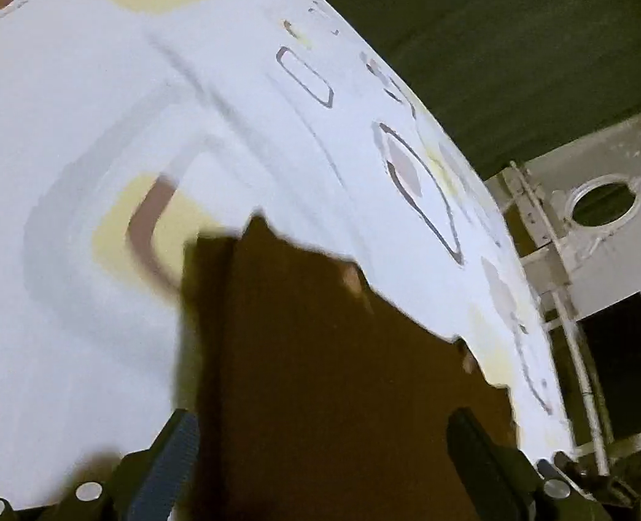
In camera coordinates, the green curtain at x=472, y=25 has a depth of 85.2 in.
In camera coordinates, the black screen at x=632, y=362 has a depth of 58.6 in.
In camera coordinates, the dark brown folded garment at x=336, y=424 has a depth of 7.6 in.
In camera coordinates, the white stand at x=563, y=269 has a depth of 85.8 in.
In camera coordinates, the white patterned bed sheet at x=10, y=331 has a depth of 4.1 in.
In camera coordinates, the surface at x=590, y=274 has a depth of 86.3 in.
